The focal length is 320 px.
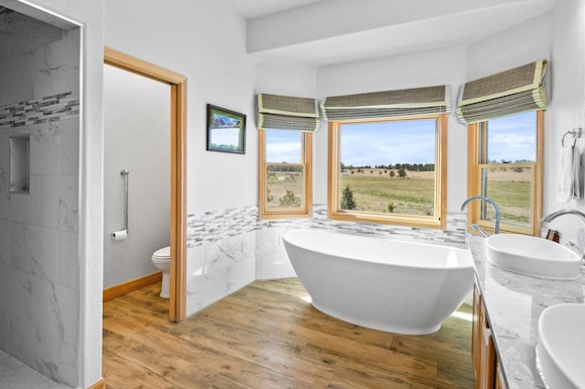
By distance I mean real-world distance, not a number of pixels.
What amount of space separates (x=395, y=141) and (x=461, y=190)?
92 cm

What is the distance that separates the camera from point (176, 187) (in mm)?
2759

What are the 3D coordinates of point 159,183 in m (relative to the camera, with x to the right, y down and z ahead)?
(-1.61, -0.13, 3.85)

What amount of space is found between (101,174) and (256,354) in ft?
5.24

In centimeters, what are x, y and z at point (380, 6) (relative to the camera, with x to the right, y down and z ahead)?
(79, -171, 288)

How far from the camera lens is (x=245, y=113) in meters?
3.56

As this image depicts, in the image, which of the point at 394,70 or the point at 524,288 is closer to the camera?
the point at 524,288

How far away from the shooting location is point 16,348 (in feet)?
6.81

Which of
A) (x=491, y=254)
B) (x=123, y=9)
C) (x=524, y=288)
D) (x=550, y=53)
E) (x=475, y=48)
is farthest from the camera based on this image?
(x=475, y=48)

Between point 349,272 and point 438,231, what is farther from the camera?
point 438,231

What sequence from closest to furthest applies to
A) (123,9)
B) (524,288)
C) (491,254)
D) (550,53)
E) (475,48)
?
(524,288) → (491,254) → (123,9) → (550,53) → (475,48)

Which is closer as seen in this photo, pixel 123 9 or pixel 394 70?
pixel 123 9

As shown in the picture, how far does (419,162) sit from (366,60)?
1.33 m

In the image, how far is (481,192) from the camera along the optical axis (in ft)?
10.6

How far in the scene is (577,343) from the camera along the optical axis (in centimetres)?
93

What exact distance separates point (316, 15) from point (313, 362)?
10.1 ft

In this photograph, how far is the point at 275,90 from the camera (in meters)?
3.86

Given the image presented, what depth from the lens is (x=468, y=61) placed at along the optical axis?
327 centimetres

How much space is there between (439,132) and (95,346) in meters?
3.56

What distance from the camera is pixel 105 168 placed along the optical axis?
3254mm

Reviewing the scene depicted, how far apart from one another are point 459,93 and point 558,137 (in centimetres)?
113

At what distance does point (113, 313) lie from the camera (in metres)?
2.95

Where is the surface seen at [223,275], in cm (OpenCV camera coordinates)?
(-72, 83, 331)
